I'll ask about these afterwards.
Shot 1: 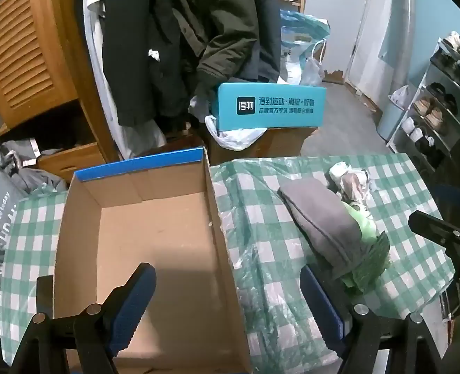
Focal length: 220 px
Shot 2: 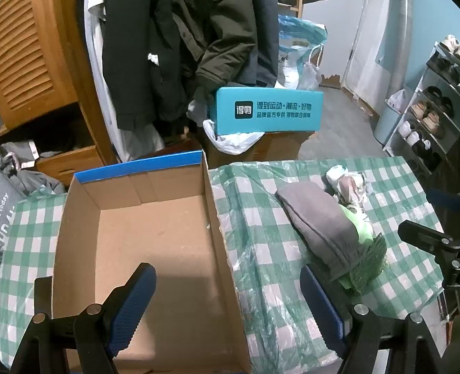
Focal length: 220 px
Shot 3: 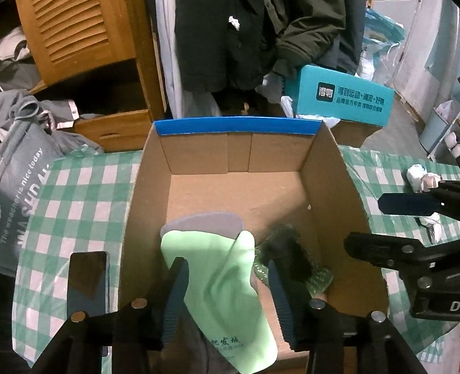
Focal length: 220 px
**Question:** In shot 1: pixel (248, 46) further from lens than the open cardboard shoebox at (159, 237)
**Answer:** yes

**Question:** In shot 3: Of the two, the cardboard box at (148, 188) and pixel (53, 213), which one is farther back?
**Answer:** pixel (53, 213)

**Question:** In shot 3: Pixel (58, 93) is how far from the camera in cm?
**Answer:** 61.2cm

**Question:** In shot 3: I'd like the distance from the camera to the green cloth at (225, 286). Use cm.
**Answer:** 19.3cm

